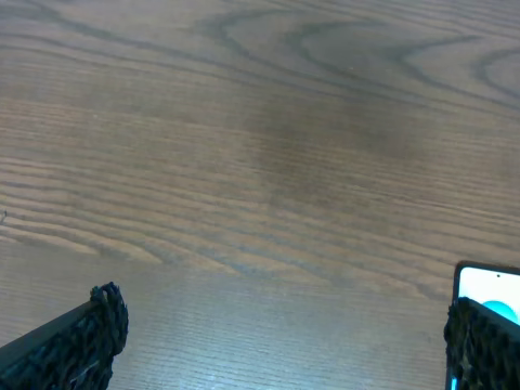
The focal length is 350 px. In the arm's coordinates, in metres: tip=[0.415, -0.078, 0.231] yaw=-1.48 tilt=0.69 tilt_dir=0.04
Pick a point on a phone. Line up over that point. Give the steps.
Phone: pixel (502, 286)
Going straight down, the gripper lands at: (273, 291)
Error right in the image: about 0.211 m
Error up in the image: about 0.006 m
Image right, in the arm's axes = (cos(yaw), sin(yaw)) = (cos(-1.48), sin(-1.48)) = (0.091, -0.996)
Image up, in the arm's axes = (-sin(yaw), cos(yaw)) = (0.996, 0.091)
Move = error right * image right + error up * image up = 0.211 * (0.091, -0.996) + 0.006 * (0.996, 0.091) = (0.025, -0.210) m
New position = tip + move = (0.415, -0.078) + (0.025, -0.210) = (0.440, -0.288) m
Length of the move = sqrt(0.025^2 + (-0.210)^2) = 0.211 m
Lined up to begin with (within 0.02 m)? 0.211 >= 0.02, so no
